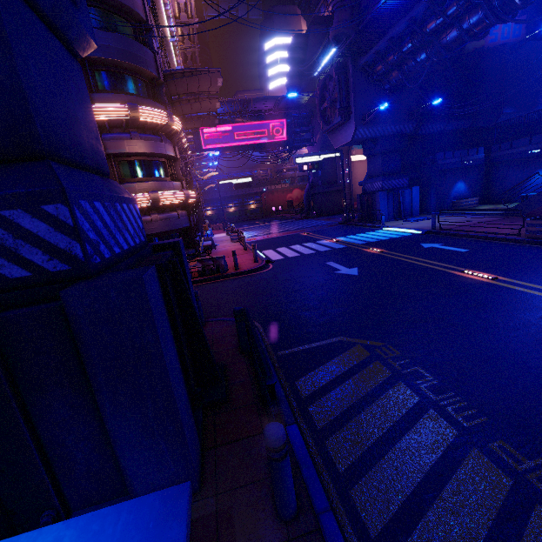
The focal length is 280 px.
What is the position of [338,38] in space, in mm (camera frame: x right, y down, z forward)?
(6559, -22393, 26977)

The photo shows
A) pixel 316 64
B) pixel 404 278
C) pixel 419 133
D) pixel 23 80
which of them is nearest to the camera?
pixel 23 80

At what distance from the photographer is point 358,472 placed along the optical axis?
136 inches

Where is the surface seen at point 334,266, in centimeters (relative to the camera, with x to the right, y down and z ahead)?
(304, -20, 1329)

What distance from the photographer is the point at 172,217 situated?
727 inches

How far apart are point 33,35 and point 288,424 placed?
598cm

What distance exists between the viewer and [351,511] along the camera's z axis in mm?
3050

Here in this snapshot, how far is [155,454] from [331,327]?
16.9 feet

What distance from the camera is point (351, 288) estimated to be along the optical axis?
10.0 meters

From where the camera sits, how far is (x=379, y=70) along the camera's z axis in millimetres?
20676

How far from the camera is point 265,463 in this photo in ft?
11.7

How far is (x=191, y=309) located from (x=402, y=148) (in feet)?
86.3

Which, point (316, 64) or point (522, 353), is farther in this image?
point (316, 64)

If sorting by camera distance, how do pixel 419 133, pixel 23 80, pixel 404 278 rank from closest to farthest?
pixel 23 80
pixel 404 278
pixel 419 133

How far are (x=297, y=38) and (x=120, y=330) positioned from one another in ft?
165

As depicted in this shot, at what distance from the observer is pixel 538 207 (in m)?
17.0

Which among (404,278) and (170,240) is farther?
(404,278)

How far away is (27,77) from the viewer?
9.96 ft

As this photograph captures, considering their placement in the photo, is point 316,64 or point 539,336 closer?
point 539,336

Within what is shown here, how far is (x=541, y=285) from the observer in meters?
7.93

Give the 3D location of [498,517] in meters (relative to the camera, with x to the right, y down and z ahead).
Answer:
(2.33, 2.52, 2.80)

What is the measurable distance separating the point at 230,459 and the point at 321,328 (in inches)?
167

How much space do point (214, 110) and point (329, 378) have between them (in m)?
29.6
